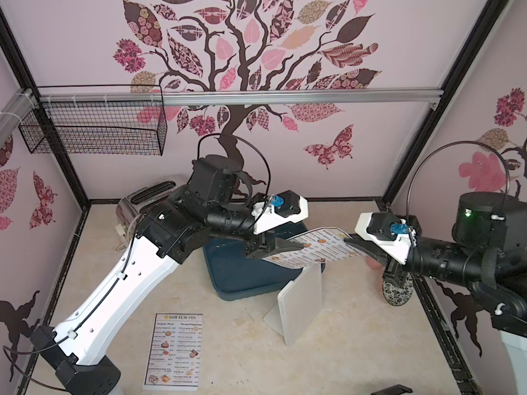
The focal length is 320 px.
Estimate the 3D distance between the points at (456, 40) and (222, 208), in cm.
85.7
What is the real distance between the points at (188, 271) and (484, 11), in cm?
104.0
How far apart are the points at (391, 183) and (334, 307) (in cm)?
57.5
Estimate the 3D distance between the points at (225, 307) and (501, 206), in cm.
71.6
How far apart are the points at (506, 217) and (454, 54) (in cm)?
77.6
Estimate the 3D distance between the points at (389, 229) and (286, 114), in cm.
71.2
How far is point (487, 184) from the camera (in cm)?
81.5
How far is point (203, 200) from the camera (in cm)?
46.3
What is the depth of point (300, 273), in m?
0.80
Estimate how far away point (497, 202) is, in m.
0.38
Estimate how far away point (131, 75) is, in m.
0.91
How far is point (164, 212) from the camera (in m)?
0.45
